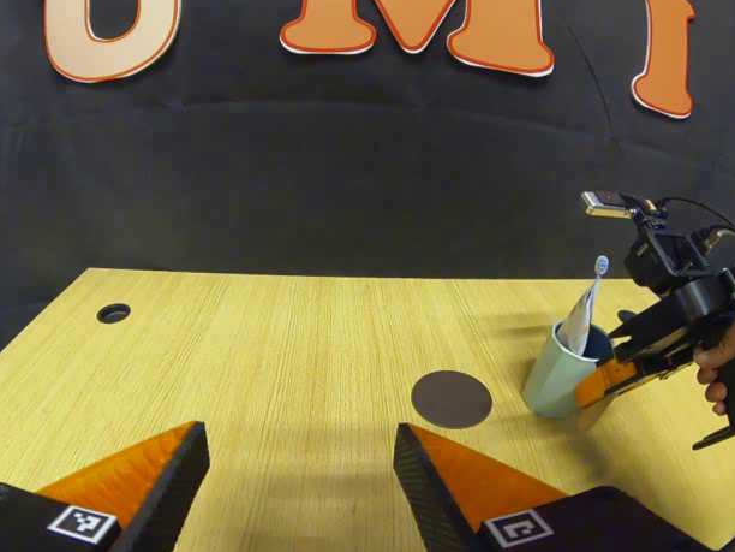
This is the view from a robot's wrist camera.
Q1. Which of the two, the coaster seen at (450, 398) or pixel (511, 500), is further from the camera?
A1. Farther: the coaster seen at (450, 398)

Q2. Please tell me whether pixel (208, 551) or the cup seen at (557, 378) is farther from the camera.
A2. the cup seen at (557, 378)

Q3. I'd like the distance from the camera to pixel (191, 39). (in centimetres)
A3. 38.4 cm.

